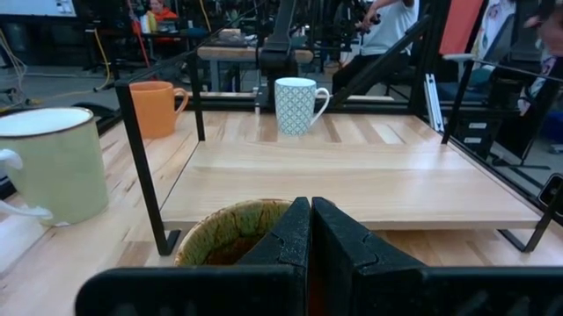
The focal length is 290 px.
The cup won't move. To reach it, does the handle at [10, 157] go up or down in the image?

up

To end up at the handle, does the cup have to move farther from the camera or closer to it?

closer

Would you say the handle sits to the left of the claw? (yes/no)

yes

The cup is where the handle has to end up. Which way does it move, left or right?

right

